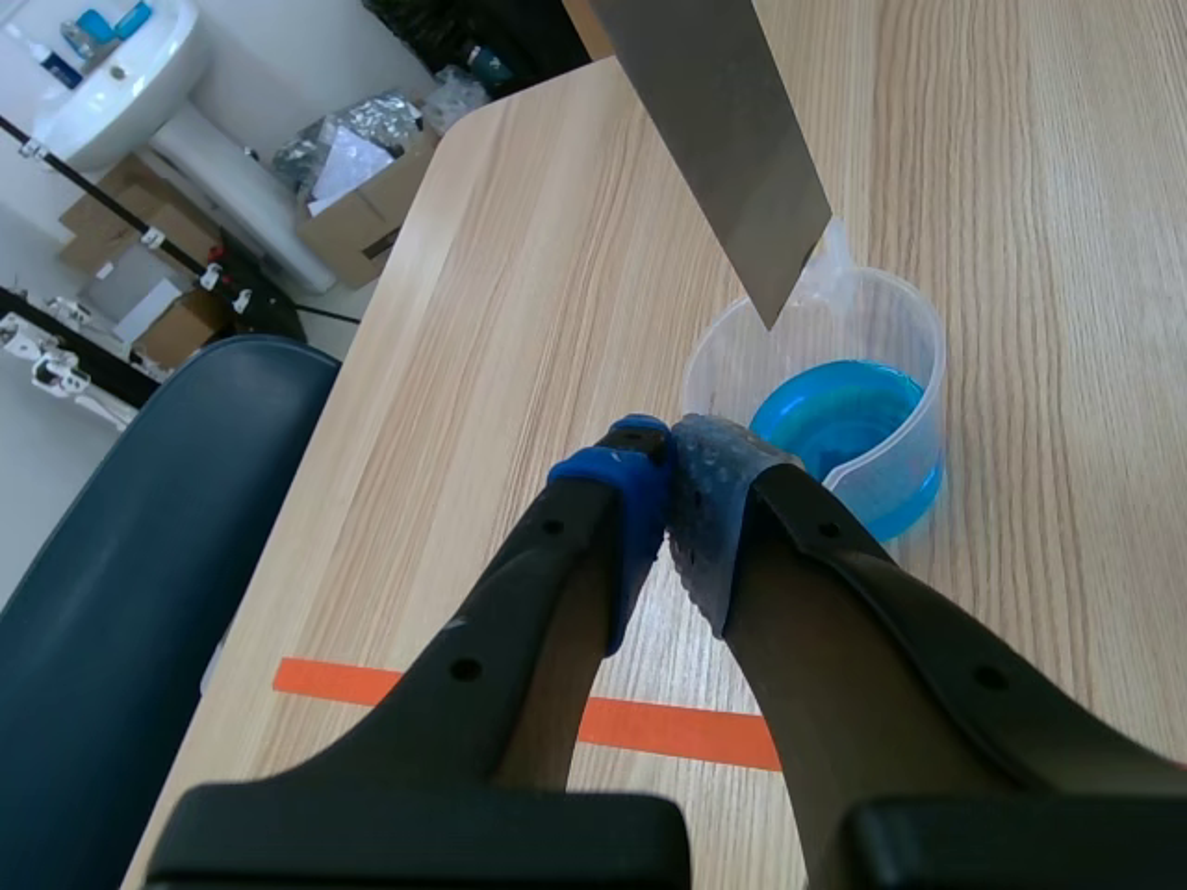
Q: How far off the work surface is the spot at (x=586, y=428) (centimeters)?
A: ~0.0 centimeters
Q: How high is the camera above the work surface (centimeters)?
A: ~29.4 centimeters
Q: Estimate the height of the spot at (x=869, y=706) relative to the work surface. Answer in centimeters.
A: ~21.3 centimeters
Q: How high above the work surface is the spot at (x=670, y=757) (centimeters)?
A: ~0.0 centimeters
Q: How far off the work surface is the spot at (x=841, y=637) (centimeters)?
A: ~21.2 centimeters
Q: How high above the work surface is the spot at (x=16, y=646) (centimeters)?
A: ~6.4 centimeters
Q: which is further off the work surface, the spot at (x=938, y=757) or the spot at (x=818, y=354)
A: The spot at (x=938, y=757)
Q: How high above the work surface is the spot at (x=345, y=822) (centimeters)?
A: ~25.7 centimeters
